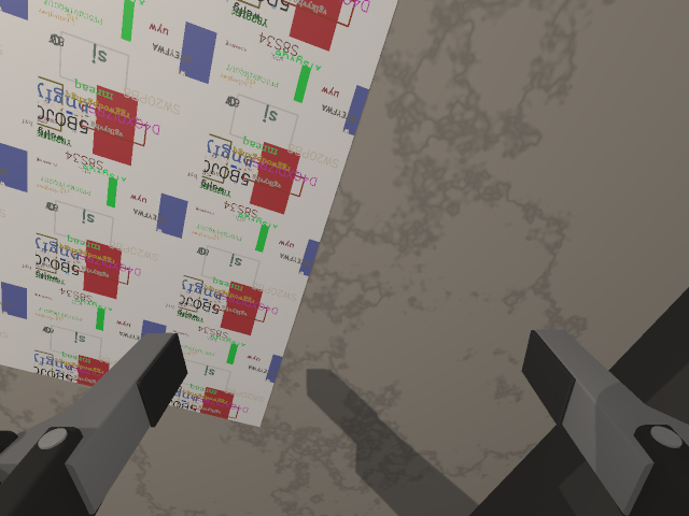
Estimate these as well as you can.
Your fingertips get to the sheet of paper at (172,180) if you move the hand 2.7 inches left, 1.8 inches up and 1.8 inches forward.
Your fingertips get to the surface at (340,142) if you move the hand 0.2 inches left, 2.3 inches up and 1.8 inches forward.
Your fingertips get to the surface at (222,44) if you move the hand 1.8 inches left, 3.6 inches up and 1.9 inches forward.
Your fingertips get to the surface at (140,515) if you move the hand 4.9 inches left, 5.9 inches down and 1.5 inches forward.
